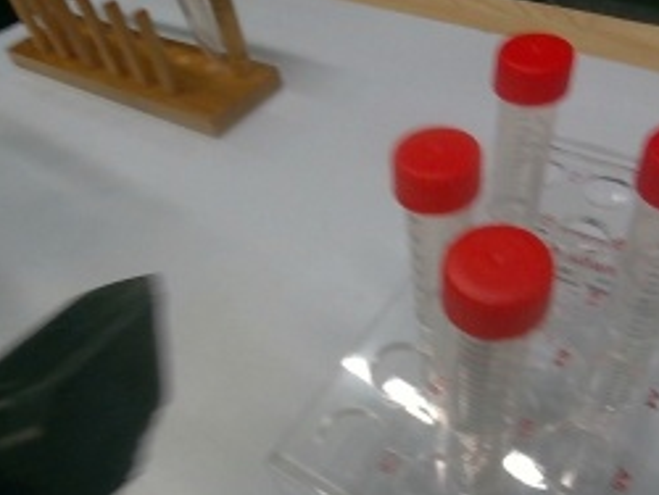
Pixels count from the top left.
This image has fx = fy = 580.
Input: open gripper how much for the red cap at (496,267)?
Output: Probably around 1.9 cm.
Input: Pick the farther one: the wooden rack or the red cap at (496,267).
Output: The wooden rack is further.
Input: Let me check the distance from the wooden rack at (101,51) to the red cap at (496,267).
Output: approx 38.0 cm
